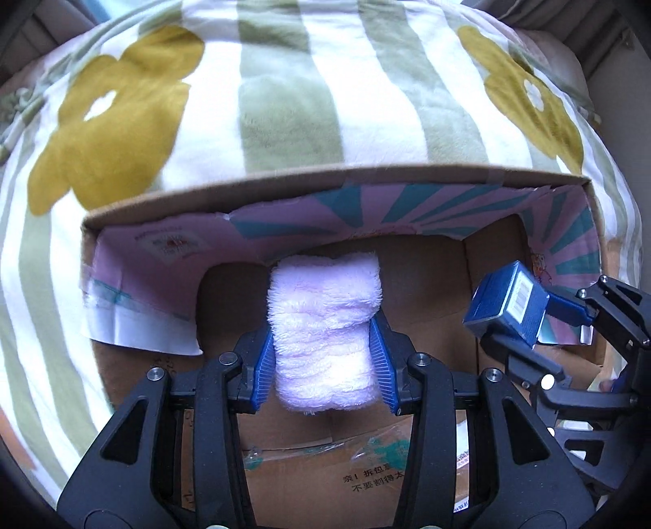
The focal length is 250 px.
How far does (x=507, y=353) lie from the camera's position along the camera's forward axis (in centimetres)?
9.8

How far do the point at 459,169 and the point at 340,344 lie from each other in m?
0.088

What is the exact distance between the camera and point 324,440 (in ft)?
0.493

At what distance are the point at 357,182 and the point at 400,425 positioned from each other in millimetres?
169

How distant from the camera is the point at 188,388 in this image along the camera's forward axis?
0.065 m

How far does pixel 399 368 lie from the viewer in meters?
0.075

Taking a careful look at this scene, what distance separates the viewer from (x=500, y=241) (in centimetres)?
19.0

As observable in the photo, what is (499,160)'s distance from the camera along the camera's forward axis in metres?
0.186

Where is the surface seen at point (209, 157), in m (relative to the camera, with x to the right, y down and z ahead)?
(-0.081, -0.064, 0.153)

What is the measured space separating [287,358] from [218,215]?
6.2 cm

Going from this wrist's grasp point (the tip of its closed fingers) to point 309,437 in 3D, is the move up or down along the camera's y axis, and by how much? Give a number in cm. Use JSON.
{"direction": "down", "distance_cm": 10.6}

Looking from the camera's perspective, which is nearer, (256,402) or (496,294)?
(256,402)

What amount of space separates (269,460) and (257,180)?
186 millimetres

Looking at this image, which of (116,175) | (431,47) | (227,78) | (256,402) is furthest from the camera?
(431,47)

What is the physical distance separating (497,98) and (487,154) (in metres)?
0.117

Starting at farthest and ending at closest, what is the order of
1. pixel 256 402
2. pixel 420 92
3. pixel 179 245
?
pixel 420 92 > pixel 179 245 > pixel 256 402

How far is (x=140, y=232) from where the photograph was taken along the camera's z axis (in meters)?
0.082

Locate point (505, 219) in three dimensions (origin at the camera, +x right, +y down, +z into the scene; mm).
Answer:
(170, -29, 192)

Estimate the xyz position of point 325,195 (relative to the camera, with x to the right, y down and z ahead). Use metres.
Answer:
(0.000, -0.019, 0.087)

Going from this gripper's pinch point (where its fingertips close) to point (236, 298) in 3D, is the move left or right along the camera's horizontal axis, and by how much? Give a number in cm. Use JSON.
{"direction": "left", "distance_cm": 5.8}

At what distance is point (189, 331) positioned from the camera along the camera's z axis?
0.130 m

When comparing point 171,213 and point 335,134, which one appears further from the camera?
point 335,134

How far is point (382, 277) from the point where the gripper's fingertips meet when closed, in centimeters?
5.9

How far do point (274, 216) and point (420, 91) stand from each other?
0.209 meters

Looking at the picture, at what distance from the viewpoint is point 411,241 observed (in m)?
0.176

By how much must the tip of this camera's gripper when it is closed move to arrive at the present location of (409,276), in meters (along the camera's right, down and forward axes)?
(0.061, -0.015, 0.045)
